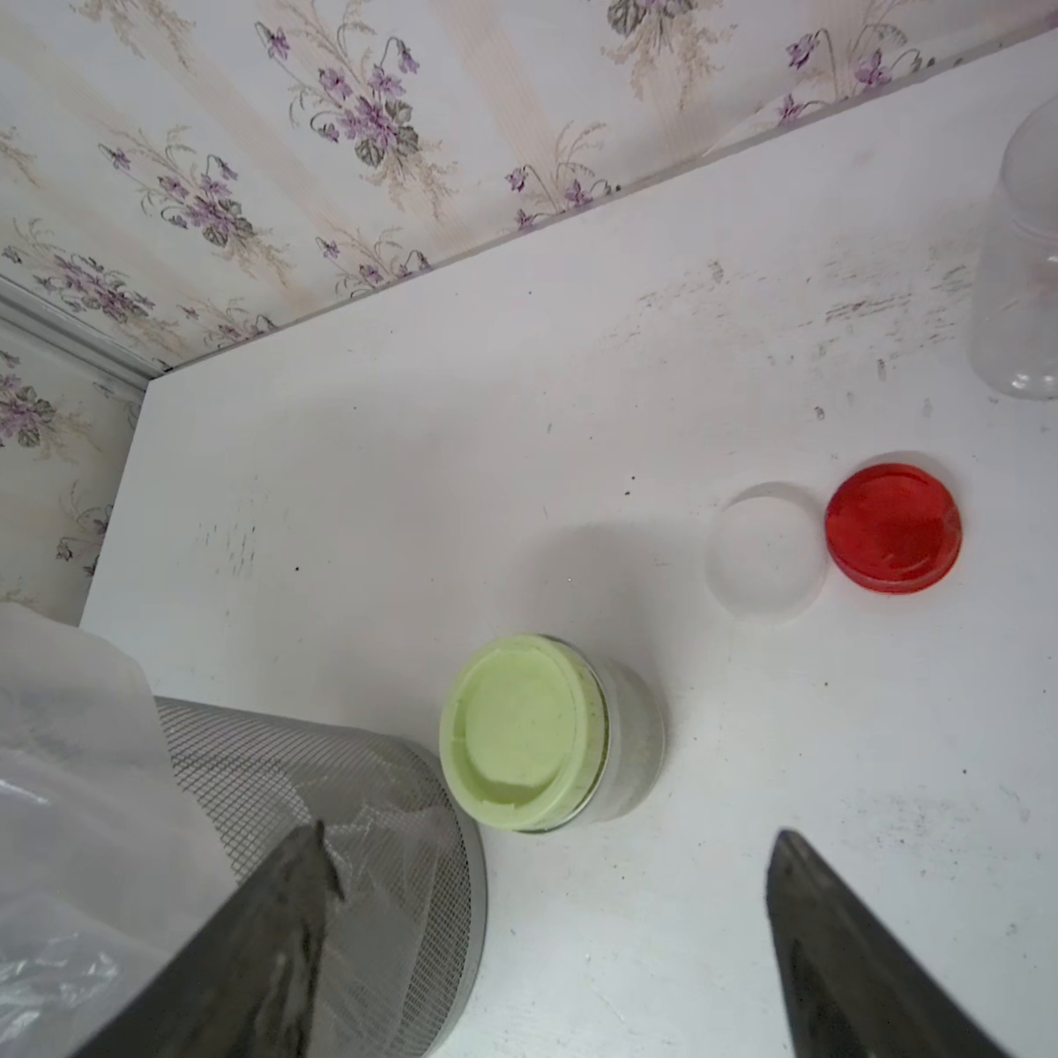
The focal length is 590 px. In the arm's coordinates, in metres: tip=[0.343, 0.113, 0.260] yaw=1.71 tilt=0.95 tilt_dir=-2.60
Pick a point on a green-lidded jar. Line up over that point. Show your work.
Green-lidded jar: pixel (549, 721)
Spot straight below the gripper: (779, 810)
Offset right in the picture ~ -0.078 m
Offset up in the picture ~ 0.035 m
Picture right, in the arm's axes = (cos(yaw), sin(yaw)) = (cos(1.71), sin(1.71)) = (-0.139, 0.990)
Picture up, in the arm's axes = (-sin(yaw), cos(yaw)) = (-0.990, -0.139)
Move = offset right * picture right + offset up * picture up = -0.078 * (-0.139, 0.990) + 0.035 * (-0.990, -0.139) = (-0.024, -0.082) m
New position = tip + move = (0.343, 0.113) + (-0.024, -0.082) = (0.319, 0.031) m
Distance to move = sqrt((-0.024)**2 + (-0.082)**2) = 0.085 m
Lined up already (within 0.02 m)? 0.085 >= 0.02, so no
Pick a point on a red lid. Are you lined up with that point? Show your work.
Red lid: pixel (890, 523)
Spot straight below the gripper: (779, 810)
Offset right in the picture ~ 0.073 m
Offset up in the picture ~ 0.131 m
Picture right, in the arm's axes = (cos(yaw), sin(yaw)) = (cos(1.71), sin(1.71)) = (-0.139, 0.990)
Picture up, in the arm's axes = (-sin(yaw), cos(yaw)) = (-0.990, -0.139)
Move = offset right * picture right + offset up * picture up = 0.073 * (-0.139, 0.990) + 0.131 * (-0.990, -0.139) = (-0.140, 0.054) m
New position = tip + move = (0.343, 0.113) + (-0.140, 0.054) = (0.203, 0.167) m
Distance to move = sqrt((-0.140)**2 + 0.054**2) = 0.150 m
Lined up (within 0.02 m)? 0.150 >= 0.02, so no
